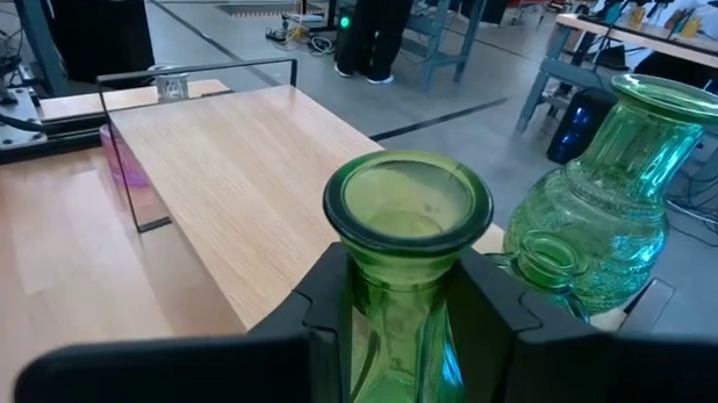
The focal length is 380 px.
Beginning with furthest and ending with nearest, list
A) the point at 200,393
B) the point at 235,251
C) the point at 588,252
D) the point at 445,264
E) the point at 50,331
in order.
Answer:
the point at 50,331
the point at 235,251
the point at 588,252
the point at 445,264
the point at 200,393

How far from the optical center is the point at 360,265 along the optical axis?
0.086m

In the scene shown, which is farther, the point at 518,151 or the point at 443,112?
the point at 443,112

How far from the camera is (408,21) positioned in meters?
3.242

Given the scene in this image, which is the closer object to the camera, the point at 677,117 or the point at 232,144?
the point at 677,117

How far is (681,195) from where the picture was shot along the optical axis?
2.501m

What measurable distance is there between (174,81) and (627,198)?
43.1 cm

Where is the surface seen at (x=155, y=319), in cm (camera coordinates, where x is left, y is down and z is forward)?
(18.7, 10.9, 34.5)

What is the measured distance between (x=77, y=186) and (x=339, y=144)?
35.8 centimetres

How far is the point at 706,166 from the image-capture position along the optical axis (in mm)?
2519

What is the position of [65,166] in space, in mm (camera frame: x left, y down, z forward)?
(393, -47, 500)

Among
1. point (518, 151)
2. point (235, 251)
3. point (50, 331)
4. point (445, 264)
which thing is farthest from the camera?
point (518, 151)

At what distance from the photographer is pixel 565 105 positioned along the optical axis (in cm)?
280.6

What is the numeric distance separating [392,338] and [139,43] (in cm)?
292.9

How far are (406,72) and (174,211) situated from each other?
361.9 cm

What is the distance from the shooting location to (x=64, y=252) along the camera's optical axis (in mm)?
390

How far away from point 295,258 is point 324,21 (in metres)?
4.268

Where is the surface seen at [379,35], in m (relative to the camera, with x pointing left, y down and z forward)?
(-0.162, -1.323, 2.998)

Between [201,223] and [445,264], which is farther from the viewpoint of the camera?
[201,223]

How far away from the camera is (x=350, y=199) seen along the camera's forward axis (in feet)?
0.276

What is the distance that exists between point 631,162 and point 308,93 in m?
2.917

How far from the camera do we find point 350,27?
3.005 metres

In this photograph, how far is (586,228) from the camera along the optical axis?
181 millimetres
